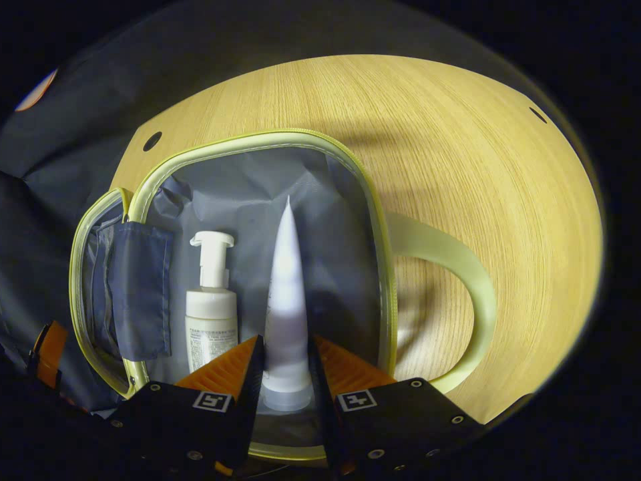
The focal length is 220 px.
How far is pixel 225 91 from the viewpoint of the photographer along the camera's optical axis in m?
0.243

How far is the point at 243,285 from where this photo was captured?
6.69 inches

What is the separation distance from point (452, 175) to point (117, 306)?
34.8 centimetres

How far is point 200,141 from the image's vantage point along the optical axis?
232mm

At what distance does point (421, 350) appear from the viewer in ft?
0.497

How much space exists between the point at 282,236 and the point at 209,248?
0.067m

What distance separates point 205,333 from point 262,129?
25.2cm

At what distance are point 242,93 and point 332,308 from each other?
349mm

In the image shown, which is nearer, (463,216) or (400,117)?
(463,216)

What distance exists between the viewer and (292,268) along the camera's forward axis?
13.4 centimetres

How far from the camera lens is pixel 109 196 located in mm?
153

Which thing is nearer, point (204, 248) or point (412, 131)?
point (204, 248)

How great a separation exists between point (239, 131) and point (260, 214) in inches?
5.86

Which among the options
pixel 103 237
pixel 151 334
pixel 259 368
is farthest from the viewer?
pixel 103 237

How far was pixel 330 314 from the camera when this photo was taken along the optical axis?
0.477ft

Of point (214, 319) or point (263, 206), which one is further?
point (263, 206)

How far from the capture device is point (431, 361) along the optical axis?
14.7cm

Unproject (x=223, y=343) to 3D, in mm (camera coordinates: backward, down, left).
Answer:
(-134, 92, 72)

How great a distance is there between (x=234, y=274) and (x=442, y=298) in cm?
18.8

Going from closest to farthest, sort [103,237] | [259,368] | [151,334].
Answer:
[259,368] < [151,334] < [103,237]

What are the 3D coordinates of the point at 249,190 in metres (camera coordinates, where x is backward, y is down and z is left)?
(-0.174, -0.050, 0.061)

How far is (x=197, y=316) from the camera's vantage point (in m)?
0.131

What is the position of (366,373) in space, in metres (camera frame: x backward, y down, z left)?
(-0.090, 0.078, -0.028)
